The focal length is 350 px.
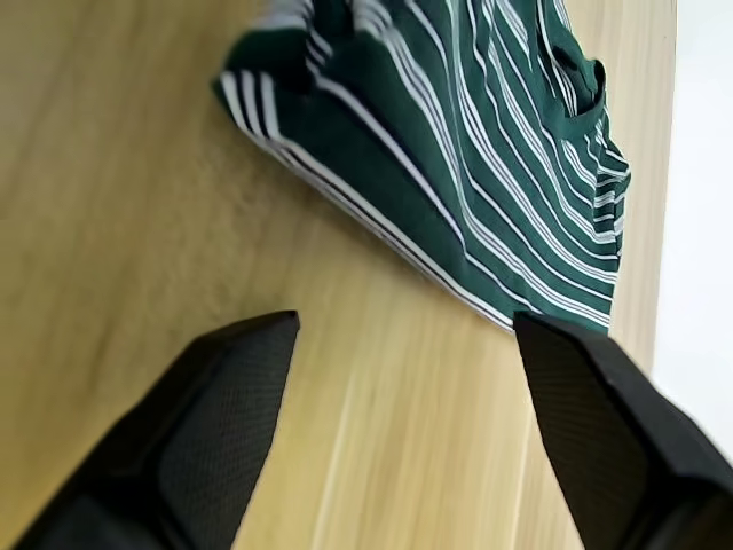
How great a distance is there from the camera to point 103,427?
0.088m

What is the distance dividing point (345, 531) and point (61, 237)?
131mm

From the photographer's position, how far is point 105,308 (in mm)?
86

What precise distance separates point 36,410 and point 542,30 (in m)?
0.295

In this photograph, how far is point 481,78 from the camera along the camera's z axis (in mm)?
173

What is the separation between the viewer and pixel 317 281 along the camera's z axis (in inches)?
4.76

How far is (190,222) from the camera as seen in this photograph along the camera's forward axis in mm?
93

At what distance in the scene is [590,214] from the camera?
0.958ft

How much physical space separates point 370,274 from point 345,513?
0.302 feet

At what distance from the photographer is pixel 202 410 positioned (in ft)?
0.190

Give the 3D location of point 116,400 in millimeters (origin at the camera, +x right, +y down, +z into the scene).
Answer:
(-64, 27, 89)

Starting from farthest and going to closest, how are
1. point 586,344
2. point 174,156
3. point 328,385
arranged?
1. point 328,385
2. point 174,156
3. point 586,344

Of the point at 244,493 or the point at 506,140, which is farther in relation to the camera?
the point at 506,140

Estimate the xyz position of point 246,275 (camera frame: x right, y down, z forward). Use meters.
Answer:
(-0.036, -0.006, 0.103)

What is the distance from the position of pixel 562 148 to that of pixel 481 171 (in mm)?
110

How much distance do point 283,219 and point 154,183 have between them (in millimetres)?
36

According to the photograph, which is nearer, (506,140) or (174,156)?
(174,156)

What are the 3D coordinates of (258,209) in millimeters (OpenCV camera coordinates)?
(-34, -26, 105)

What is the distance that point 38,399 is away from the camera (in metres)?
0.081

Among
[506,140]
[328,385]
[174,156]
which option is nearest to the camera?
[174,156]

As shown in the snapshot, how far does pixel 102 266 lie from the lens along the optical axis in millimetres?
85

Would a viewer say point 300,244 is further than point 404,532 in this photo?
No

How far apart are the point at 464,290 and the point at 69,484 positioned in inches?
6.07
